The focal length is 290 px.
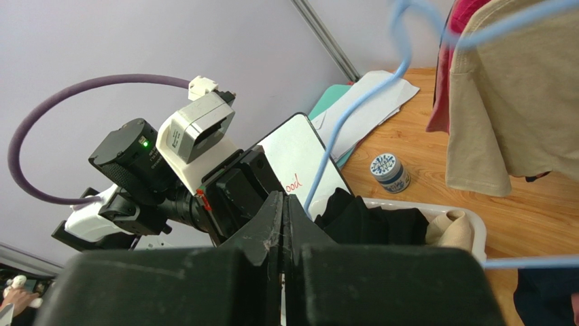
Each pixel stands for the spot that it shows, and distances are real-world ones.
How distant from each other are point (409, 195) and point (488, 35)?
421mm

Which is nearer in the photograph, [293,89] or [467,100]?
[467,100]

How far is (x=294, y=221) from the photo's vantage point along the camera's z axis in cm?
9.7

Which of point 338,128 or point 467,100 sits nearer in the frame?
point 467,100

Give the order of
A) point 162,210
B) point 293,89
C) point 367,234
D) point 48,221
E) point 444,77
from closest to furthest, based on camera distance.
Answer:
1. point 162,210
2. point 444,77
3. point 367,234
4. point 48,221
5. point 293,89

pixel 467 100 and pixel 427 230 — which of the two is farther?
pixel 427 230

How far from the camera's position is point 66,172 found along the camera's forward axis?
737mm

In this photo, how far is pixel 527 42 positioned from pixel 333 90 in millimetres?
804

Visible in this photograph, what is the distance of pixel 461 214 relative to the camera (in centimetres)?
42.0

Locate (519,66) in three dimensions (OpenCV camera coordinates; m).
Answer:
(0.221, -0.089, 0.274)

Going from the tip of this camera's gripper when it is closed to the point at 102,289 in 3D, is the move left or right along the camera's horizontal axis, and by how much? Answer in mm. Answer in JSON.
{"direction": "left", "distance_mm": 19}

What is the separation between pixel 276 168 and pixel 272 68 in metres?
0.374

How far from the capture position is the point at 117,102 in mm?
759

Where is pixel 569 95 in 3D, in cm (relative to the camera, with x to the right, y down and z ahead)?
(26.9, -6.2, 27.6)

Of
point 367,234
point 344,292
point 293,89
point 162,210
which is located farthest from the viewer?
point 293,89

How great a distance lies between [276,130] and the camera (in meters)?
0.781

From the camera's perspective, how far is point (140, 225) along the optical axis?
31.6 centimetres

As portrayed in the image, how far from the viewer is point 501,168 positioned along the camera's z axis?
372 mm

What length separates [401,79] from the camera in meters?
0.878

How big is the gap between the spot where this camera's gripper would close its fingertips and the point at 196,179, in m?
0.106

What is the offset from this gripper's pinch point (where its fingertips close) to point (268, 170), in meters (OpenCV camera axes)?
(-0.015, -0.009, 0.100)

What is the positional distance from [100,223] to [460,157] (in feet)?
1.636

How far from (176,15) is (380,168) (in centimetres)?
65.9

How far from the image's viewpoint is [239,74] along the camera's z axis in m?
0.904

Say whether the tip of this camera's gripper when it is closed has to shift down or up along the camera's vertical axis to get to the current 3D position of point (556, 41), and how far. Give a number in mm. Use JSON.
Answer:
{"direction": "up", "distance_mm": 116}

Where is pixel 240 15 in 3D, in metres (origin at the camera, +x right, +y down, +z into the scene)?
(-0.134, -0.430, 0.863)

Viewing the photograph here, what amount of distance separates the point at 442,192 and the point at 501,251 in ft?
0.497
